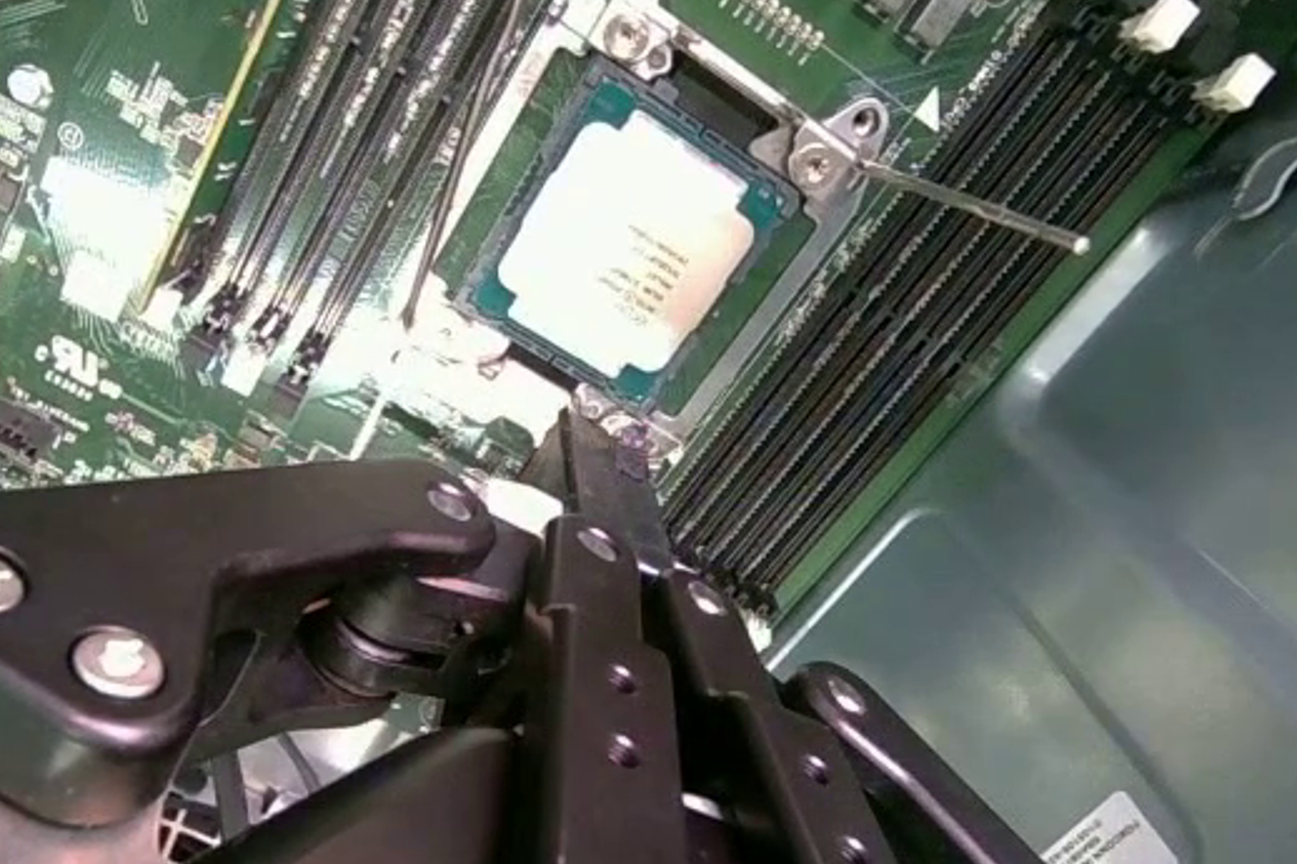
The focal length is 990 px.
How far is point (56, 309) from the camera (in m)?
0.222
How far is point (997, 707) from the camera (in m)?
0.185
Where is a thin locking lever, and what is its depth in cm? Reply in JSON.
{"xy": [972, 201], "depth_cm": 16.2}
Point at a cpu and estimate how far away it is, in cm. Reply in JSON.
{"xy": [632, 244], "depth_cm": 20.5}
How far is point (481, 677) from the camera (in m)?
0.116
